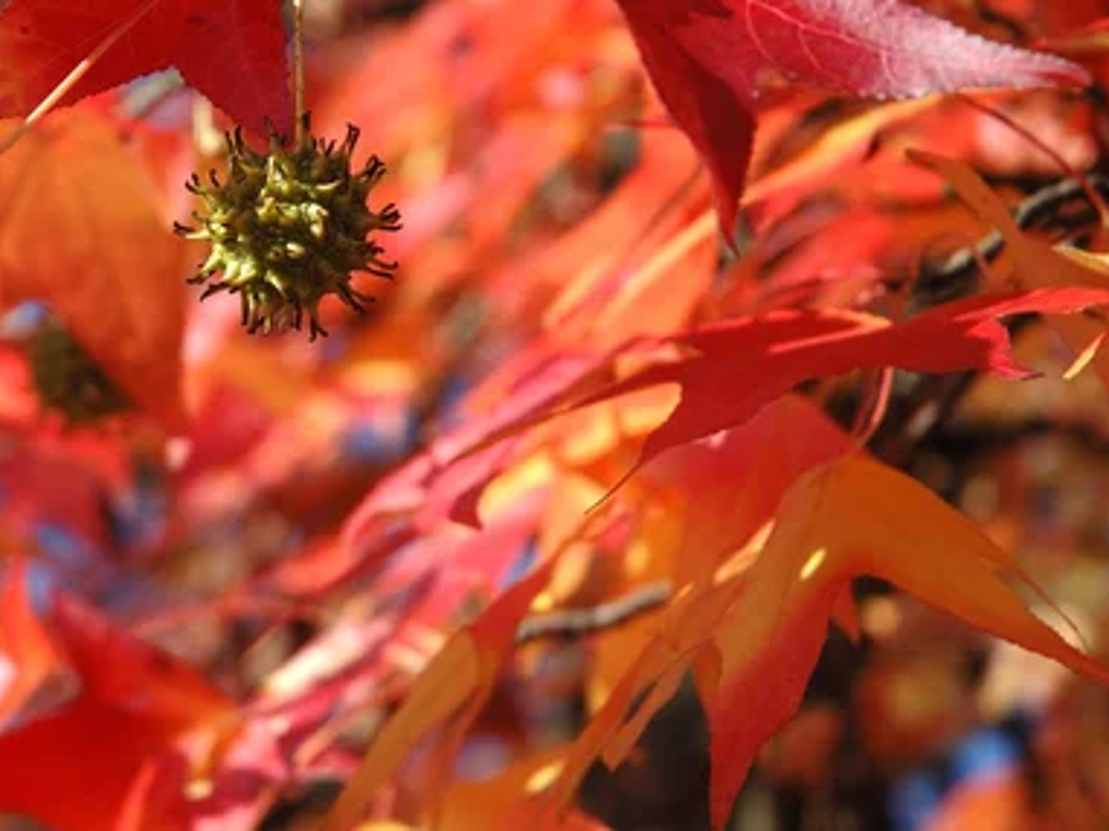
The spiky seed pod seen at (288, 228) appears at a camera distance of 0.43 metres.
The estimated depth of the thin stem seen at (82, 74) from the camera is 0.40 metres.
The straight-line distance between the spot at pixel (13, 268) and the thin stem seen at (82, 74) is 0.15 metres.
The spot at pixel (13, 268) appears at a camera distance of 0.55 metres.
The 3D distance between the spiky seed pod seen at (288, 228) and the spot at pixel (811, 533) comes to 0.09 metres.
